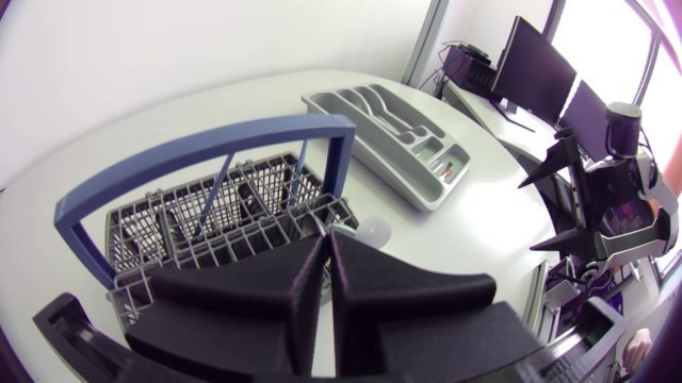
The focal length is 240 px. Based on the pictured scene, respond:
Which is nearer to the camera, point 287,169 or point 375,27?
point 287,169

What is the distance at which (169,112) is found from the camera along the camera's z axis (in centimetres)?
46.5

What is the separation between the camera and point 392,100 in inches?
25.42

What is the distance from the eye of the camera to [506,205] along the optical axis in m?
0.488

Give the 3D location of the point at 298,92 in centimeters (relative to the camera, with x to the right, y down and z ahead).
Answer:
(-8.9, -22.8, 64.4)

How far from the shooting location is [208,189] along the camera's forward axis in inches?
8.57

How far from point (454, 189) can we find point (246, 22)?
66.8 cm

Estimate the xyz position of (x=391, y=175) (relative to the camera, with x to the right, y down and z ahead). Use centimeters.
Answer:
(10.4, 0.3, 40.6)

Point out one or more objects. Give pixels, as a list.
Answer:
- basket (192, 213)
- spoon (372, 230)

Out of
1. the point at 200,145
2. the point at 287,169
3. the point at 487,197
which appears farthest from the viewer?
the point at 487,197

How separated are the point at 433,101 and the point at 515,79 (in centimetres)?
58.4

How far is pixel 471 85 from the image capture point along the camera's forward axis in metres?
1.142

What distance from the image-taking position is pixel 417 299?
37mm

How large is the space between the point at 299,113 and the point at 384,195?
0.935ft

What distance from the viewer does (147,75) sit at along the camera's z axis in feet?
1.376

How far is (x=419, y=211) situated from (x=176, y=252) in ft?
1.252

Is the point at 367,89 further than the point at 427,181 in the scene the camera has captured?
Yes

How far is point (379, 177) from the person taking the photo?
44.3 cm
